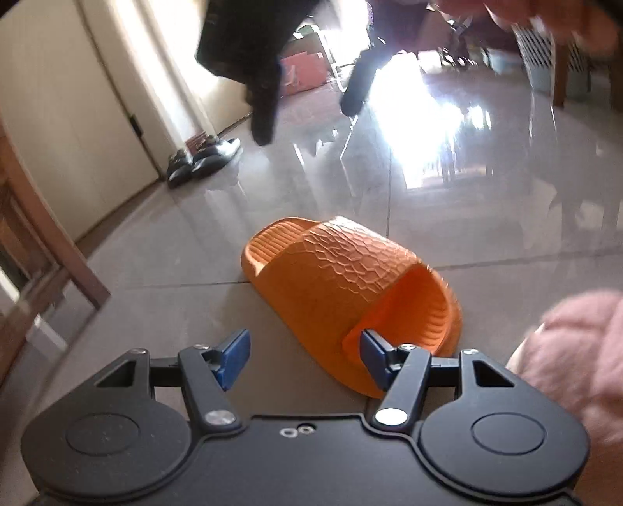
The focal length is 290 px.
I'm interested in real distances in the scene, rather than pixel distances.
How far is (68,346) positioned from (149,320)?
0.713 ft

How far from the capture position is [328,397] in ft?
0.57

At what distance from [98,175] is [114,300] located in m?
0.91

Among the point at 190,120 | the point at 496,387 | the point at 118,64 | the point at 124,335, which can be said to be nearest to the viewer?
the point at 496,387

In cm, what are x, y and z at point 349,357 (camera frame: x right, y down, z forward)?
(2.4, 5.1, 16.0)

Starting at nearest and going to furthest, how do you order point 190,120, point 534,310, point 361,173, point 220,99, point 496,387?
point 496,387
point 534,310
point 361,173
point 190,120
point 220,99

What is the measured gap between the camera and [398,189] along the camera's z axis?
1.119ft

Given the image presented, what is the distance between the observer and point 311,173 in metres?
0.47

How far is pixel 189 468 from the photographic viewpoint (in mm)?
43

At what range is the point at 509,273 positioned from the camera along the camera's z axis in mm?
189

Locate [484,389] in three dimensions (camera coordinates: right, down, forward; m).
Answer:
(0.050, 0.034, 0.066)

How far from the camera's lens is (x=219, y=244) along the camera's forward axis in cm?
38.0

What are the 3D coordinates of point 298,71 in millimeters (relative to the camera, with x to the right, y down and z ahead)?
(-71, -1416, 1712)

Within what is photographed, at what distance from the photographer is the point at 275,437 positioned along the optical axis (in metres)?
0.06

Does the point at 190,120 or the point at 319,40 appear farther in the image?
the point at 319,40

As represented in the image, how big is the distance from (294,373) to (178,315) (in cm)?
16.5

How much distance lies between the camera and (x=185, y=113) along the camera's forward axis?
1.05 meters

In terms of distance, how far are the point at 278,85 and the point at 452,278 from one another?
186 millimetres

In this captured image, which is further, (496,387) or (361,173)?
(361,173)

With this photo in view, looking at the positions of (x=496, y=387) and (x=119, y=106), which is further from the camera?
(x=119, y=106)

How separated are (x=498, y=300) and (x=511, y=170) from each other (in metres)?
0.23

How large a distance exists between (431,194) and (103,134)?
1.23 metres

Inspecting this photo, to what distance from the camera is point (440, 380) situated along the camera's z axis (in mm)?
88
